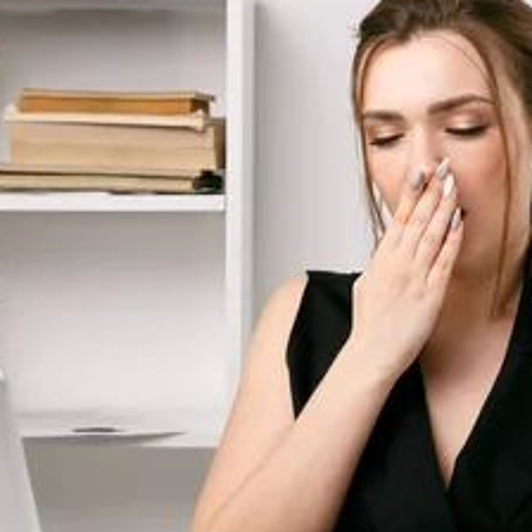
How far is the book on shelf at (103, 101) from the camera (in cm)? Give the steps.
Edge pixels: (17, 100), (210, 104)
True size ≈ 30.2 cm
Size in pixels = √((210 - 17)² + (104 - 100)²) = 193 px
Focal length ≈ 1820 px
Distance = focal length × true size / size in pixels = 1820 × 30.2 / 193 = 284.8 cm
